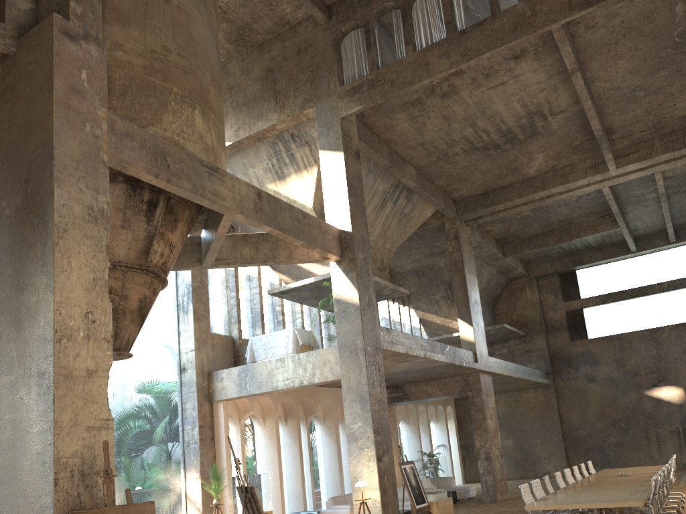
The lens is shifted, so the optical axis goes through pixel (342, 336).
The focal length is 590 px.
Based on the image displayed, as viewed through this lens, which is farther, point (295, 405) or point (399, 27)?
point (295, 405)

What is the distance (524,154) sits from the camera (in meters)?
16.2

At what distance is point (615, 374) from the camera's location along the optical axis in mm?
24453

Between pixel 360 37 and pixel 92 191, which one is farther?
pixel 360 37

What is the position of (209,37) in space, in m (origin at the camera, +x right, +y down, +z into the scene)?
(-2.25, -5.05, 9.93)

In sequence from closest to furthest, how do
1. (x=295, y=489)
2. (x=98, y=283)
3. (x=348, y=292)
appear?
(x=98, y=283), (x=348, y=292), (x=295, y=489)

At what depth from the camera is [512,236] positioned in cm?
2265

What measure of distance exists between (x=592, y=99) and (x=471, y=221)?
6263 mm

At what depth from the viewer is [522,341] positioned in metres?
26.3

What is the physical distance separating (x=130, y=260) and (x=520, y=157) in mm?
11655

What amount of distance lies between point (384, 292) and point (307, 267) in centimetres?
246

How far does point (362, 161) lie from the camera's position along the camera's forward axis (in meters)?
15.0

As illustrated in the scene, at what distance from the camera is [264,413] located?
51.9ft

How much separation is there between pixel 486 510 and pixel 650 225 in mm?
14208

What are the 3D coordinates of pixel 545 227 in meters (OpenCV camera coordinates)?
(7.59, -4.08, 22.06)

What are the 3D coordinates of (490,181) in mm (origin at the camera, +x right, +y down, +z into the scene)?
(4432, -4650, 17665)

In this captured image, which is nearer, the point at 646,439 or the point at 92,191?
the point at 92,191

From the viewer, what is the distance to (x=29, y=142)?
5.96 metres

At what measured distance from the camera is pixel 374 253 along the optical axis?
17.0 metres

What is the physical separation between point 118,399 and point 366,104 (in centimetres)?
4659

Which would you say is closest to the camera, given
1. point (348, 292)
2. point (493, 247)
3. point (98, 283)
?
point (98, 283)

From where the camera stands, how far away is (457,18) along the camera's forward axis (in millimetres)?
11719

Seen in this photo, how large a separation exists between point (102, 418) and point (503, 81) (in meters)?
11.2
